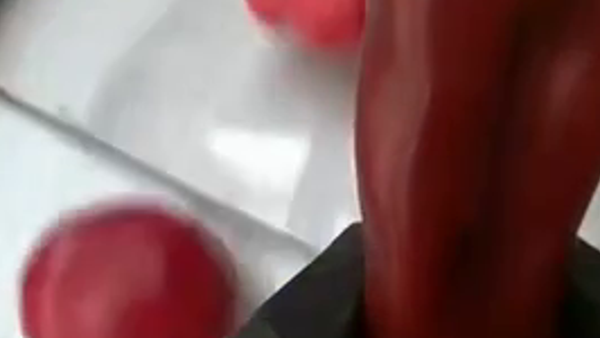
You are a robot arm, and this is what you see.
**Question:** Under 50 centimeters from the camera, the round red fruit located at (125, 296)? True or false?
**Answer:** True

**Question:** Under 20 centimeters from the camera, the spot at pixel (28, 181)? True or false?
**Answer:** False

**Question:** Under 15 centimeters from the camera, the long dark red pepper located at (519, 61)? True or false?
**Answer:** True

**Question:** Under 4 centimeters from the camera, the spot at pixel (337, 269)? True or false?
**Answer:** False

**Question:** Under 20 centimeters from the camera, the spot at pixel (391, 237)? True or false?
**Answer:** True

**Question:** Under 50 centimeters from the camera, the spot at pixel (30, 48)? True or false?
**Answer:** True

